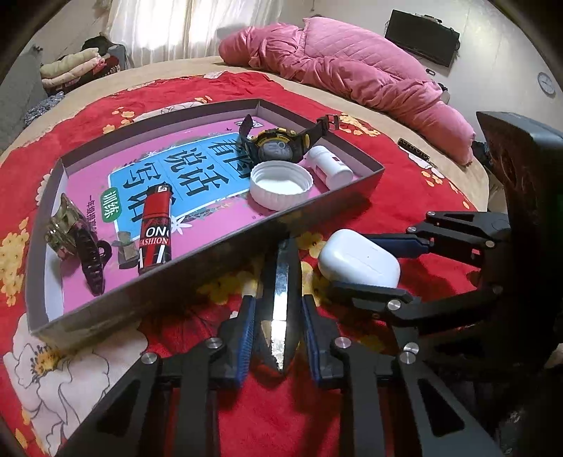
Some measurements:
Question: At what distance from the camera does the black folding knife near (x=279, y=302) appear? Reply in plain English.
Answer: In camera coordinates, the black folding knife near (x=279, y=302) has a depth of 10.6 cm.

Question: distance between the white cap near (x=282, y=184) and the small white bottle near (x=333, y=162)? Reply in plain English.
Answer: The white cap near (x=282, y=184) and the small white bottle near (x=333, y=162) are 4.9 cm apart.

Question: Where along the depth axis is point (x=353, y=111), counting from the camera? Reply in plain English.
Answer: From the look of it, point (x=353, y=111) is 49.3 cm from the camera.

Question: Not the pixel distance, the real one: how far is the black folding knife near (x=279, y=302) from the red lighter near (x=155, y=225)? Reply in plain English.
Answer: In the real scene, the black folding knife near (x=279, y=302) and the red lighter near (x=155, y=225) are separated by 9.3 cm, point to point.

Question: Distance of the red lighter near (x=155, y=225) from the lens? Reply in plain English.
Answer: The camera depth at the red lighter near (x=155, y=225) is 12.4 cm.

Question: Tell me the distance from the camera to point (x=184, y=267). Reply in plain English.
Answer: Along the camera's viewing axis, point (x=184, y=267) is 9.6 cm out.

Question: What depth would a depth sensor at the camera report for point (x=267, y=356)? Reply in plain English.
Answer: The z-distance from the camera to point (x=267, y=356) is 9.1 cm.

